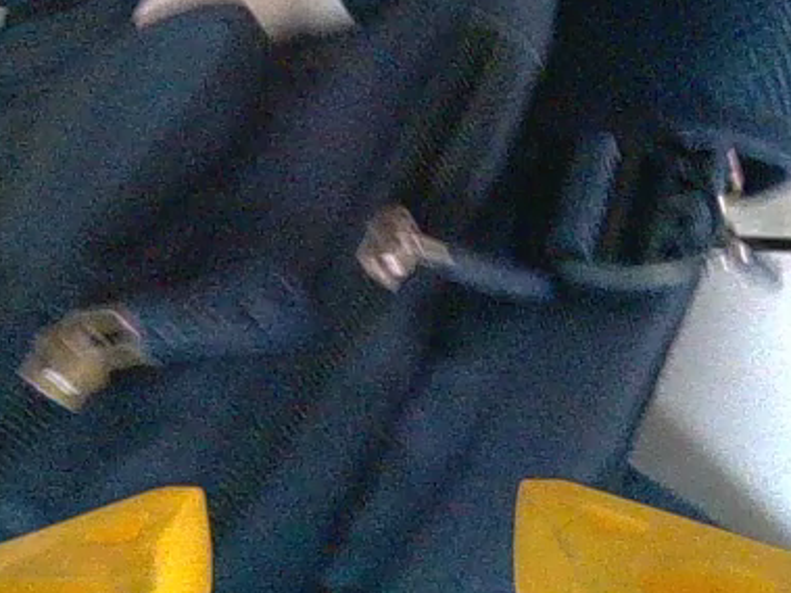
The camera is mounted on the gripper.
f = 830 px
What 3D move, in the hand's own frame, puts the fingertips on the bag at <337, 5>? (in cm)
=> left: 0.3 cm, up: 3.1 cm, forward: 13.1 cm
